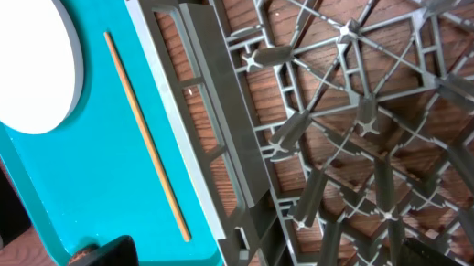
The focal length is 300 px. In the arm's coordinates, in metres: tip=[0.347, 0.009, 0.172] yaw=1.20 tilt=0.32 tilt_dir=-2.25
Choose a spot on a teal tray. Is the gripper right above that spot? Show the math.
Teal tray: at (80, 167)
Where the gripper would land: (326, 124)
Gap right in the image ≈ -0.304 m
Gap up in the image ≈ -0.088 m
Image right, in the arm's axes = (cos(yaw), sin(yaw)) = (cos(1.20), sin(1.20)) = (0.362, 0.932)
Image up, in the arm's axes = (-sin(yaw), cos(yaw)) = (-0.932, 0.362)
Move = gap right × image right + gap up × image up = -0.304 × (0.362, 0.932) + (-0.088) × (-0.932, 0.362) = (-0.028, -0.315) m
Goal = tip + move = (0.347, 0.009) + (-0.028, -0.315) = (0.319, -0.306) m
Distance to move = √((-0.028)² + (-0.315)²) = 0.316 m
Lined up (within 0.02 m)? 0.316 ≥ 0.02, so no
